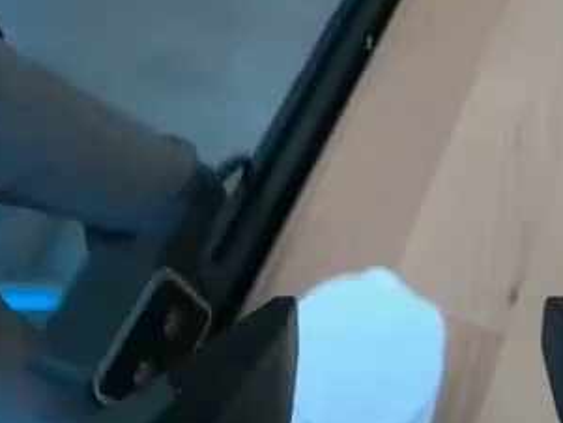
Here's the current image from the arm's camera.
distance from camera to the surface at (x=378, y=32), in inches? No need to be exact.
12 inches, roughly.
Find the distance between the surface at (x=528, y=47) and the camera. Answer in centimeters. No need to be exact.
About 27 centimeters.
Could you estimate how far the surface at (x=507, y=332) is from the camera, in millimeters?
Close to 214 millimeters.
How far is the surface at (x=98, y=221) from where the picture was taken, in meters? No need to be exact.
Maybe 0.63 meters.
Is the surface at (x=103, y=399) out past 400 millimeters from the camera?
no
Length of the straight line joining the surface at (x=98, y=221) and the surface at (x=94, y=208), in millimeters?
I get 17 millimeters.
